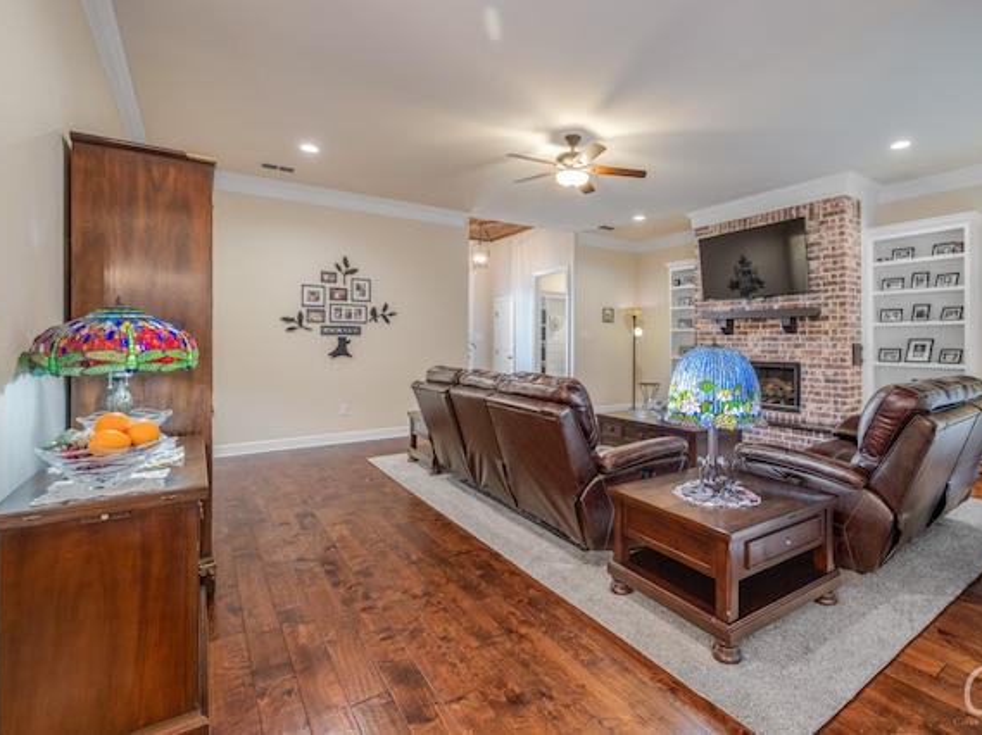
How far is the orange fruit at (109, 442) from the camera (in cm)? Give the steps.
Opposite edges: (87, 446), (130, 438)
True size ≈ 13.0 cm
Size in pixels = √((130 - 87)² + (446 - 438)²) = 44 px
Focal length ≈ 480 px
Depth = focal length · true size / size in pixels = 480 · 13.0 / 44 = 141.8 cm
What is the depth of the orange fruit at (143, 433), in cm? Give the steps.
Opposite edges: (126, 432), (160, 432)
True size ≈ 11.1 cm
Size in pixels = 160 - 126 = 34 px
Depth = focal length · true size / size in pixels = 480 · 11.1 / 34 = 156.7 cm
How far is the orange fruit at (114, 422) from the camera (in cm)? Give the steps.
Opposite edges: (94, 422), (131, 422)
True size ≈ 11.8 cm
Size in pixels = 131 - 94 = 37 px
Depth = focal length · true size / size in pixels = 480 · 11.8 / 37 = 153.1 cm
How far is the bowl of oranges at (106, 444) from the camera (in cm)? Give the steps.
Opposite edges: (47, 467), (170, 414)
True size ≈ 38.9 cm
Size in pixels = √((170 - 47)² + (467 - 414)²) = 134 px
Depth = focal length · true size / size in pixels = 480 · 38.9 / 134 = 139.3 cm
